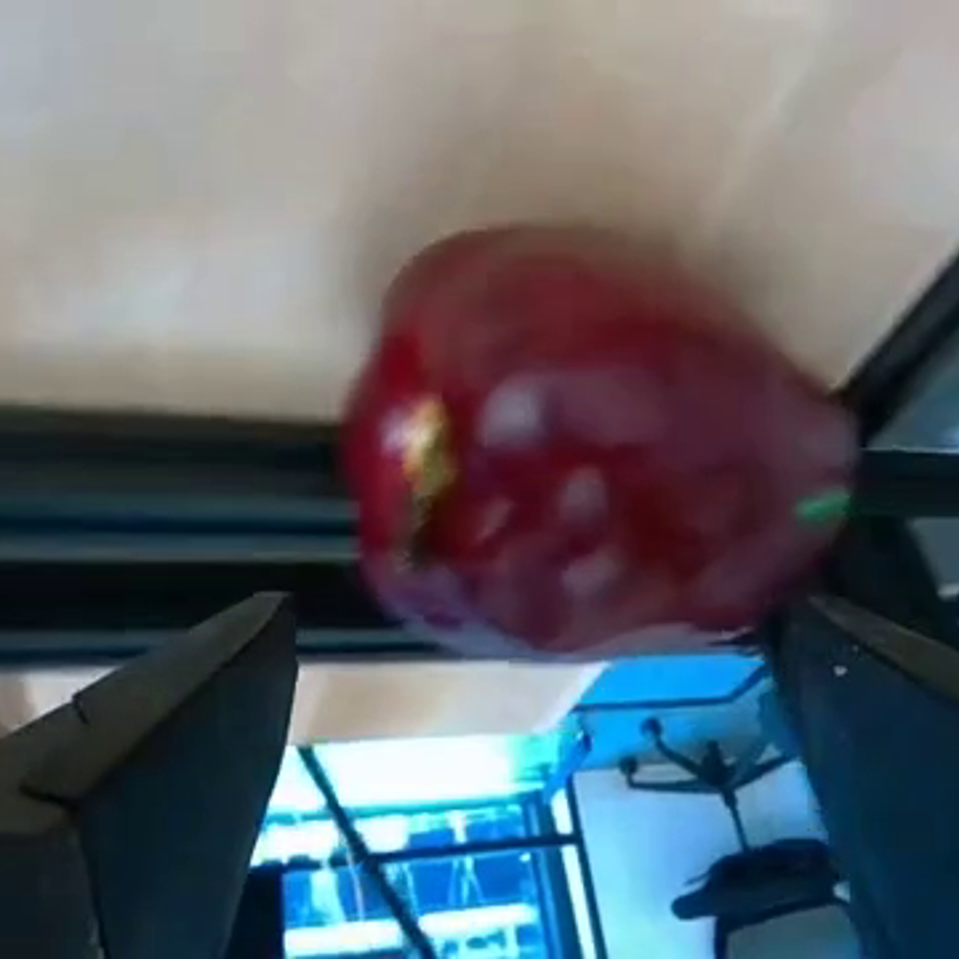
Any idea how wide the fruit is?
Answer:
About 8.7 centimeters
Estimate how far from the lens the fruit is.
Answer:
About 12.4 centimeters
